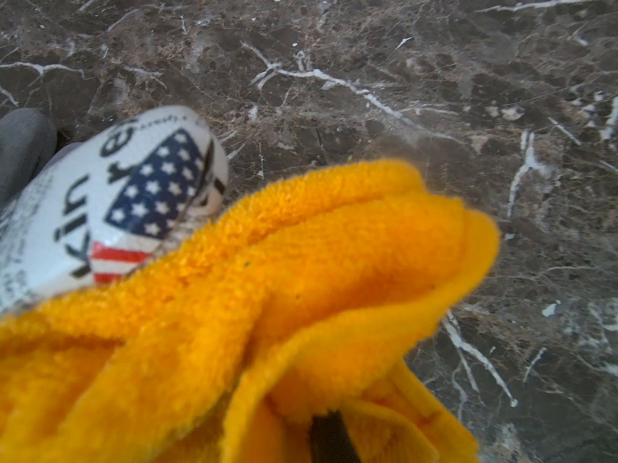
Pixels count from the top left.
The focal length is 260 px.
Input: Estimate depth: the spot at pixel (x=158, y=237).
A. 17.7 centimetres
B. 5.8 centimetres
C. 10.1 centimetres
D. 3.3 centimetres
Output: B.
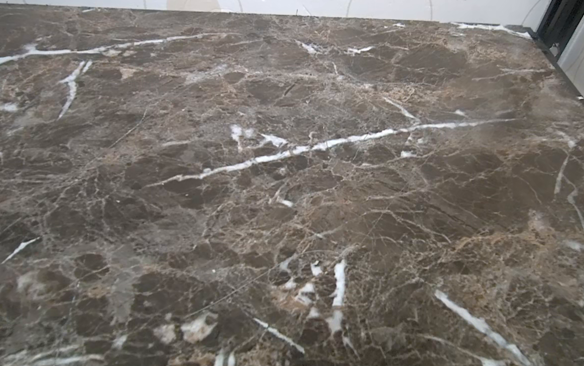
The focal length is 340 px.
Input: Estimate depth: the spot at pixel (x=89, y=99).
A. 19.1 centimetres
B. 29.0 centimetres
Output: B.
